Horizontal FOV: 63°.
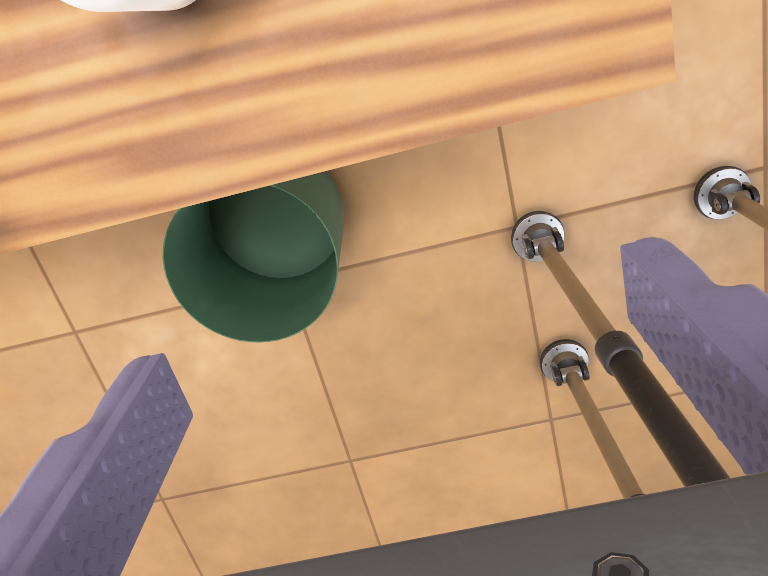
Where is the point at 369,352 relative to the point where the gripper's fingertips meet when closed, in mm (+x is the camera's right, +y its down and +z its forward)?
(-32, 120, 1127)

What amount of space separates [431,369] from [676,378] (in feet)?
3.885

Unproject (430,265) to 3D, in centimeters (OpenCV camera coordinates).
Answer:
(8.9, -4.3, 120.0)

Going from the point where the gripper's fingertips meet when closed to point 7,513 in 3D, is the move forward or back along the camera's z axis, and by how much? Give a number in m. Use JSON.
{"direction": "back", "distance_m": 0.043}

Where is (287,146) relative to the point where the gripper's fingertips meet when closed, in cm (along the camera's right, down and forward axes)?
(-5.8, -9.3, 20.8)

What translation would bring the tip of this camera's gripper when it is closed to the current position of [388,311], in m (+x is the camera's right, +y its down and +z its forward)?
(0.007, 0.035, 1.088)

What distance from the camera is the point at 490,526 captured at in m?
0.063

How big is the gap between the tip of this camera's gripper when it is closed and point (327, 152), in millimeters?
230

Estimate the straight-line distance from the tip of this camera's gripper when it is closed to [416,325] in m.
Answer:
1.105

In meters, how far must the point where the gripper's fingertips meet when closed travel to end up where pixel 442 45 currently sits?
0.236

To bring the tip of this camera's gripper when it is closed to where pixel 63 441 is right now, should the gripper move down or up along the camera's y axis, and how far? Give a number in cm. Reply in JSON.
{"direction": "down", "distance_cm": 1.9}

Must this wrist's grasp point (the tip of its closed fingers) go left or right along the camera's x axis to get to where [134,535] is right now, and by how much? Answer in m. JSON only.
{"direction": "left", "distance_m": 0.051}

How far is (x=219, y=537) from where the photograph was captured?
148.8 centimetres

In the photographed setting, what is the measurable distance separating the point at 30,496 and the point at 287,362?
3.908 ft

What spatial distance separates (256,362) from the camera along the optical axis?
1.289 meters

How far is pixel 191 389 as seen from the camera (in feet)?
4.319

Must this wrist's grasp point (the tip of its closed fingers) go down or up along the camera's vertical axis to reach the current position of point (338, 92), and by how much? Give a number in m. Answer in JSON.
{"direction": "up", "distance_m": 0.120}

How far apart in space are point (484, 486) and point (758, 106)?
93.7 centimetres

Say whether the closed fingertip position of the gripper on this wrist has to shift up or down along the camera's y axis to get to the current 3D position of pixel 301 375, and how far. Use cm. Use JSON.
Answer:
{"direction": "down", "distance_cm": 17.1}

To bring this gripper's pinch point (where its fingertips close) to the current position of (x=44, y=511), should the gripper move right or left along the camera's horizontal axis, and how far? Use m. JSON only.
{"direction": "left", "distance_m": 0.060}
